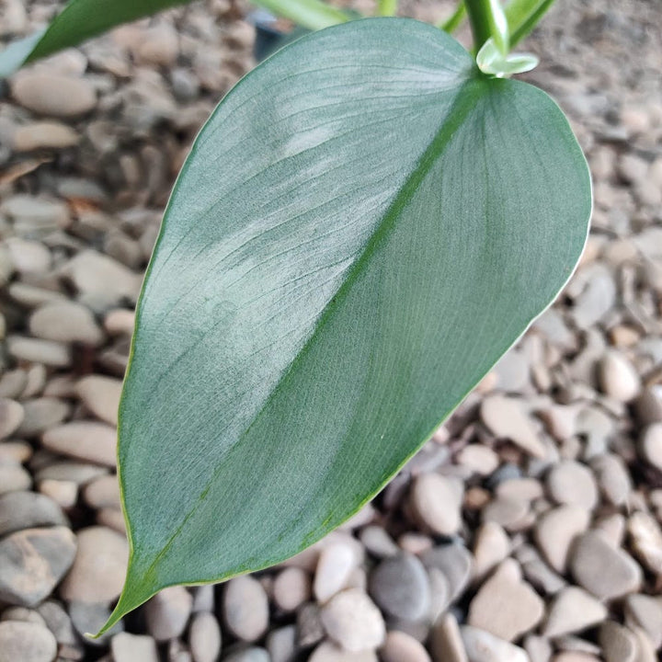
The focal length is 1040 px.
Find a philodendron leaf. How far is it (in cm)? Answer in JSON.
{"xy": [332, 290], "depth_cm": 27.7}
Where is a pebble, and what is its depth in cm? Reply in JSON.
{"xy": [53, 94], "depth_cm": 48.0}
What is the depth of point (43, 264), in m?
0.412
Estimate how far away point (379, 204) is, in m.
0.288
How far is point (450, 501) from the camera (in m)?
0.369
